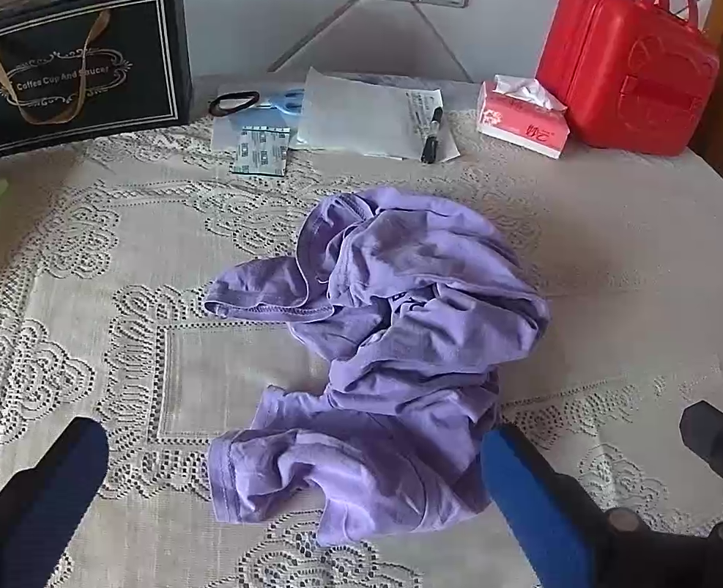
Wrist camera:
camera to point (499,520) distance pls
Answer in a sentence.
Seen from the camera, point (499,520) lies at a depth of 262 millimeters.
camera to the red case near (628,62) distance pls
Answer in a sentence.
Seen from the camera, the red case near (628,62) lies at a depth of 454 millimeters.
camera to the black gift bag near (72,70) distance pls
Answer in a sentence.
Seen from the camera, the black gift bag near (72,70) lies at a depth of 368 millimeters.
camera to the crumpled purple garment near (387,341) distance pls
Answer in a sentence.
Seen from the camera, the crumpled purple garment near (387,341) lies at a depth of 239 millimeters.
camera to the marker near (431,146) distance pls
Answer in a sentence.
Seen from the camera, the marker near (431,146) lies at a depth of 495 millimeters.
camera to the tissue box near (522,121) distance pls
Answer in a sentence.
Seen from the camera, the tissue box near (522,121) lies at a depth of 509 millimeters.
